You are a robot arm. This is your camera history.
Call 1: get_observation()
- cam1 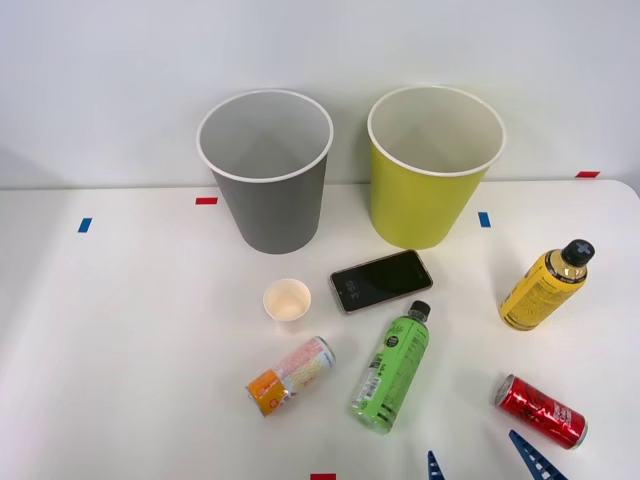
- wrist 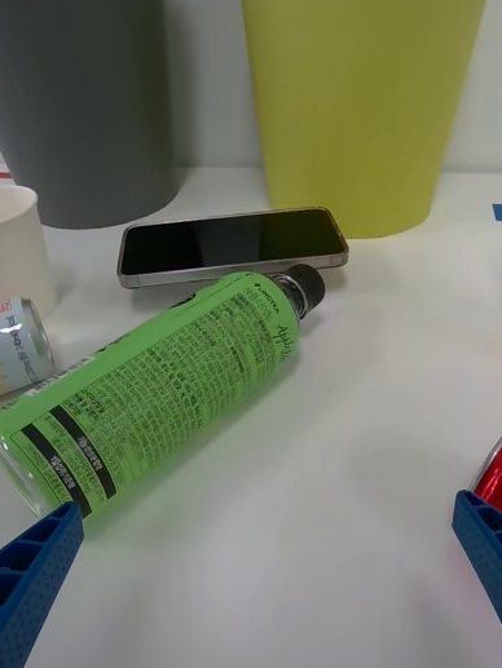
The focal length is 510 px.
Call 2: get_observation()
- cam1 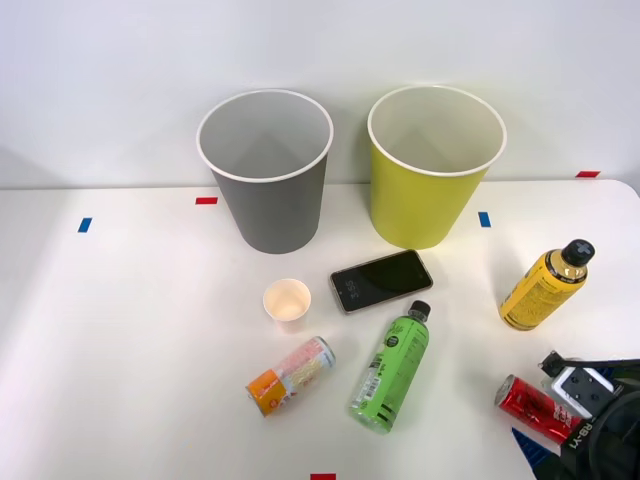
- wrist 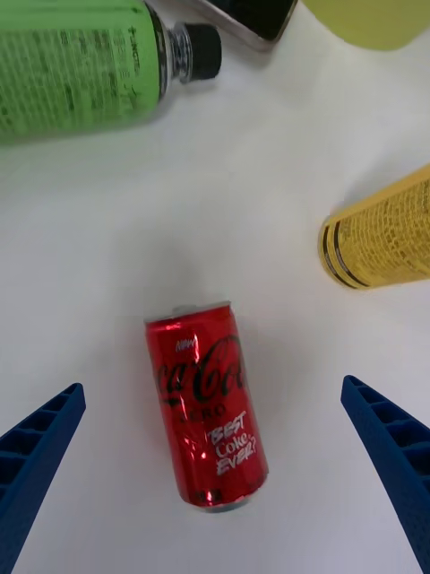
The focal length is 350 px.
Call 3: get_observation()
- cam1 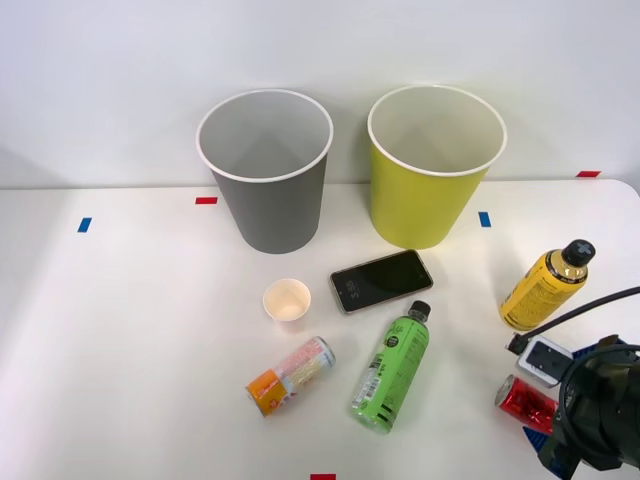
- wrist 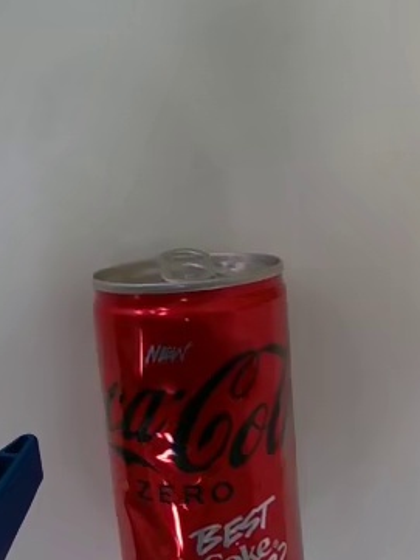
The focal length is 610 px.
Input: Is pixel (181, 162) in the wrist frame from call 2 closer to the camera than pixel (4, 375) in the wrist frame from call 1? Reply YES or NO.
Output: YES
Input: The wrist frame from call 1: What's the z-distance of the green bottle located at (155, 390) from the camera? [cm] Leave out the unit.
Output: 23.0
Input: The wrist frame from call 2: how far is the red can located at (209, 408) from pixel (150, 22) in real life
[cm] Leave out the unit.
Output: 20.2
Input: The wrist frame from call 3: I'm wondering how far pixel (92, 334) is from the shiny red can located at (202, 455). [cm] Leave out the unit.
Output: 6.1
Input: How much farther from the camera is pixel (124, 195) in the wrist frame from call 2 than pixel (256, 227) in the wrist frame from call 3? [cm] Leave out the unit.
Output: 3.3
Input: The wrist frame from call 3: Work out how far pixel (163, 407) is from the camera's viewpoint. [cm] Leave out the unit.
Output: 14.8
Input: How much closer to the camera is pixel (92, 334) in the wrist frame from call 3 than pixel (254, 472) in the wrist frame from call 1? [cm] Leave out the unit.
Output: 6.3
